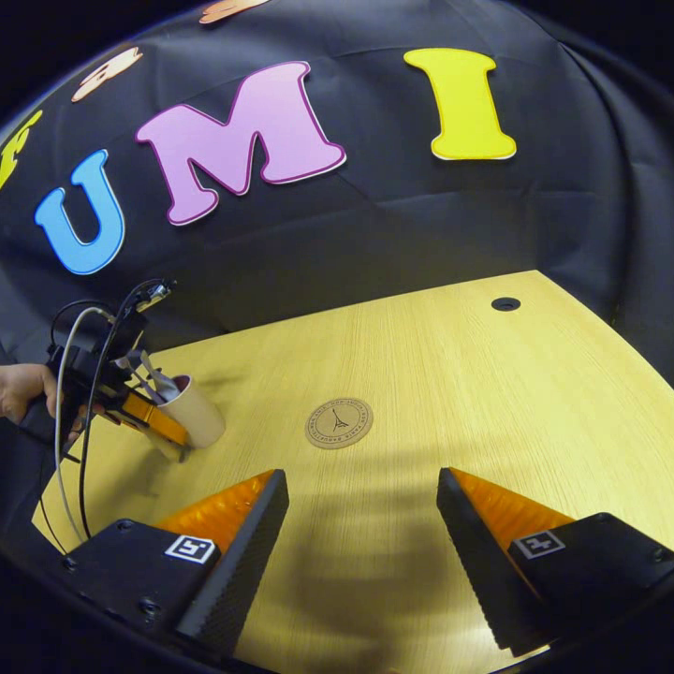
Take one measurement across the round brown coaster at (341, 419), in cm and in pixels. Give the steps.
True size ≈ 8.3 cm
Edges: (306, 431), (372, 415)
Size in pixels = √((372 - 306)² + (431 - 415)²) = 68 px
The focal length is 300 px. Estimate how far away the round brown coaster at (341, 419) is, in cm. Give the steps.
Distance = focal length × true size / size in pixels = 300 × 8.3 / 68 = 36.6 cm
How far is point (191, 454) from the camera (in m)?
0.357
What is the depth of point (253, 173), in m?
0.417
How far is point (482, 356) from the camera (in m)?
0.382
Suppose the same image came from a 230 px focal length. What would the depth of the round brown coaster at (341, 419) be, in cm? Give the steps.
Distance = focal length × true size / size in pixels = 230 × 8.3 / 68 = 28.1 cm
